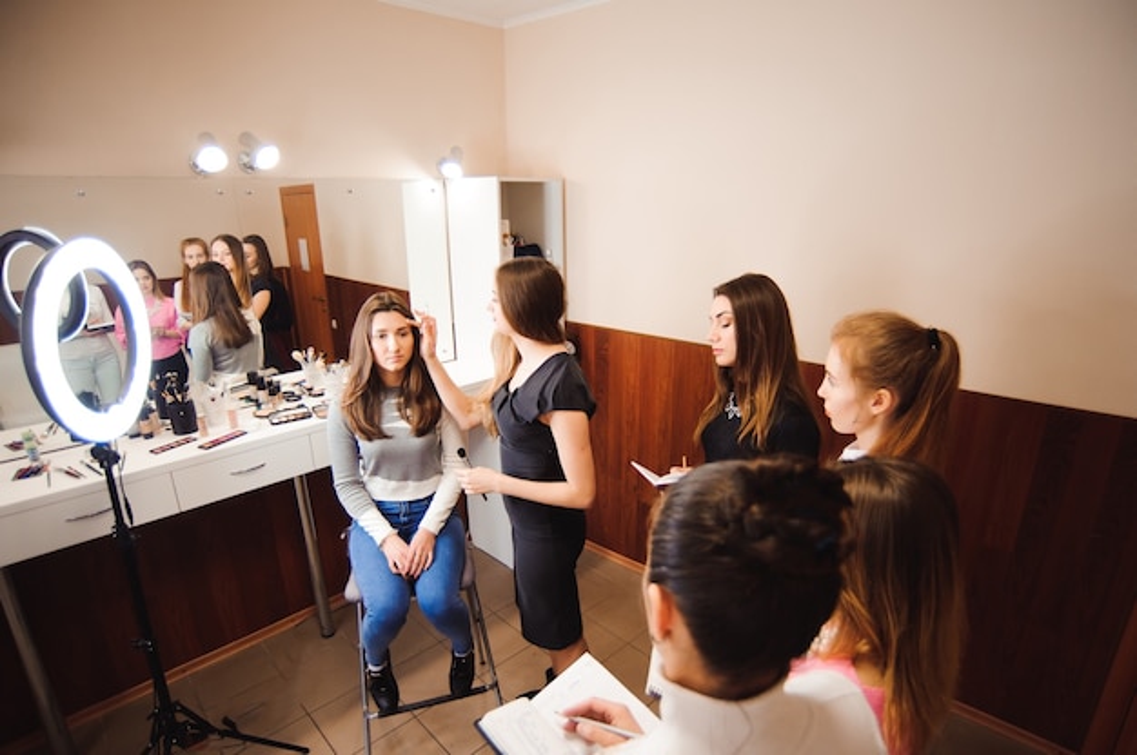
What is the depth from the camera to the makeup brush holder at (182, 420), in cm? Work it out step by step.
Edges: (182, 401), (182, 435)
Real size across the view ≈ 12.0 cm
Apparent size = 435 − 401 = 34 px
Focal length ≈ 570 px
Depth = focal length × real size ÷ apparent size = 570 × 12.0 ÷ 34 = 201.2 cm
